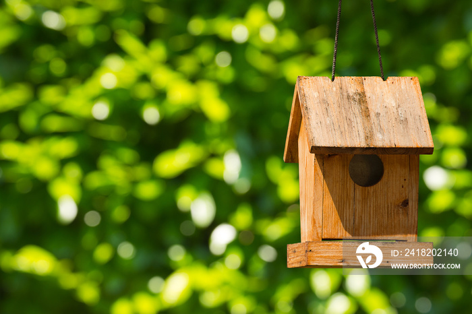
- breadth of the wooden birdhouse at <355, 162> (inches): 6
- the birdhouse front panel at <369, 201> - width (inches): 4
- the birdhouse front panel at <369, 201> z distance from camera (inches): 33
